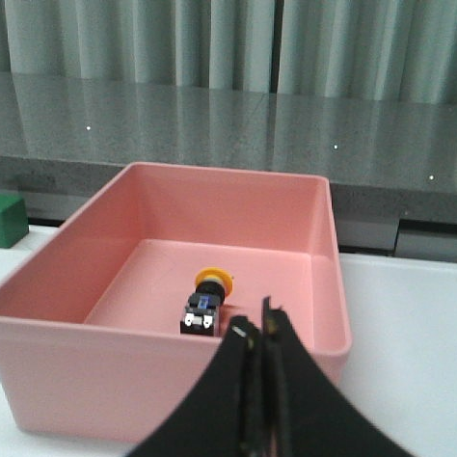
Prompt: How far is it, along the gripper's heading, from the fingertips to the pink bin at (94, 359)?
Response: 15.2 cm.

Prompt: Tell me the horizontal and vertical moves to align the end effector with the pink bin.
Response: 10.3 cm left, 11.7 cm down.

